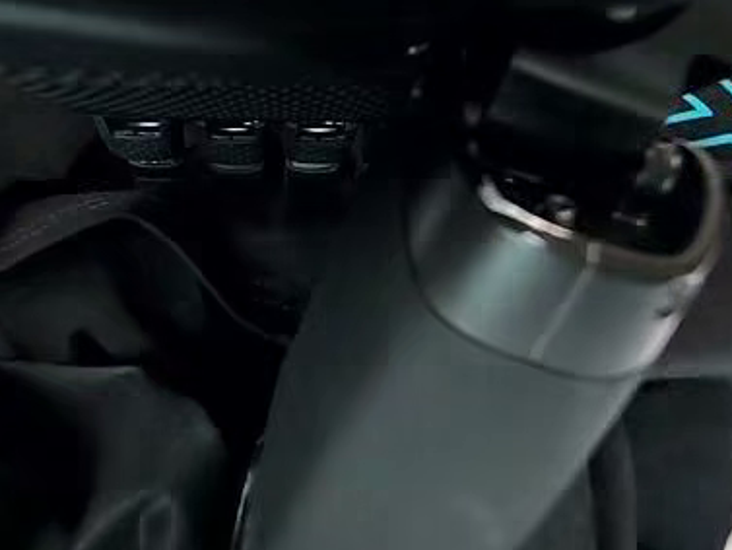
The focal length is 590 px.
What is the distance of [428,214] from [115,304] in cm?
8.1

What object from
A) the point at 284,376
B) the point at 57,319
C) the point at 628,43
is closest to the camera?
the point at 628,43

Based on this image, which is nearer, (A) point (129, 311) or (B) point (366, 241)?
(B) point (366, 241)

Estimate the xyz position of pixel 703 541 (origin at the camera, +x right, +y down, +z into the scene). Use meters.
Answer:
(0.086, 0.068, 0.169)

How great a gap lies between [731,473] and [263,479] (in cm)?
14.1

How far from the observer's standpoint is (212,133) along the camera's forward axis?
91mm

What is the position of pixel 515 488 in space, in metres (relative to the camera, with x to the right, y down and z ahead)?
(0.016, 0.023, 0.068)

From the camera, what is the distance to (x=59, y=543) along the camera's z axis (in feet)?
0.314

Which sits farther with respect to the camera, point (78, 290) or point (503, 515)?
point (78, 290)

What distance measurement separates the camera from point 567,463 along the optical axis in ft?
0.219

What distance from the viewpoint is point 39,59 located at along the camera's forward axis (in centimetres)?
5.2

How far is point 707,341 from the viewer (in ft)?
0.351

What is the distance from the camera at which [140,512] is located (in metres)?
0.095

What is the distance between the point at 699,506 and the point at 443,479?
0.437ft

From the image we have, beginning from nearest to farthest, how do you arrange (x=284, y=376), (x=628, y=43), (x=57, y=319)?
1. (x=628, y=43)
2. (x=284, y=376)
3. (x=57, y=319)

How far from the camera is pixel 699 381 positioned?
17.7cm

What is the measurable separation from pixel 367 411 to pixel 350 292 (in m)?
0.013

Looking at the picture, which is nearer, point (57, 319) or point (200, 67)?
point (200, 67)

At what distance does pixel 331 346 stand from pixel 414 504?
0.021 metres

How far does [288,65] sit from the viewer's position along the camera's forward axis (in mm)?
54

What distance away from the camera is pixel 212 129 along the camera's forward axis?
90mm

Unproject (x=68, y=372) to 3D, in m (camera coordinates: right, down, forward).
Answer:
(-0.055, 0.018, 0.104)
